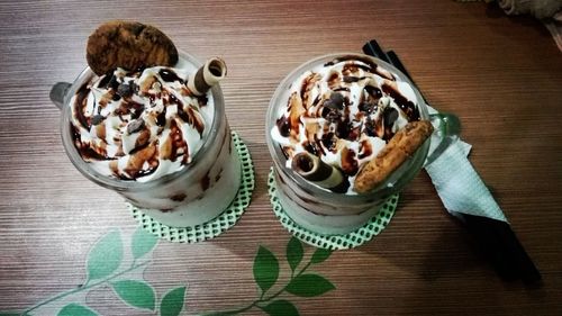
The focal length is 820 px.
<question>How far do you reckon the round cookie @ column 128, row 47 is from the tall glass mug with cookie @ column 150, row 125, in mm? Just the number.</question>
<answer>57</answer>
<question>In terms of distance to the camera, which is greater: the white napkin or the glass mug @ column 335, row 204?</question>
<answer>white napkin</answer>
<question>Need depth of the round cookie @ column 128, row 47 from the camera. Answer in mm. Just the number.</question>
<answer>534</answer>
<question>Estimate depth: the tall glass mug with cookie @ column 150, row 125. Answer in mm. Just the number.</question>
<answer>515</answer>
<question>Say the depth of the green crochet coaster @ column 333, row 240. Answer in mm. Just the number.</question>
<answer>591</answer>
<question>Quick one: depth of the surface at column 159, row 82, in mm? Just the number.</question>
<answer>527</answer>
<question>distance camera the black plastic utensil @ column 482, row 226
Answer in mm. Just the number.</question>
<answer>580</answer>
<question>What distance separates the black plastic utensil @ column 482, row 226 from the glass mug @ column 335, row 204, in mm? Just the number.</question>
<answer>125</answer>
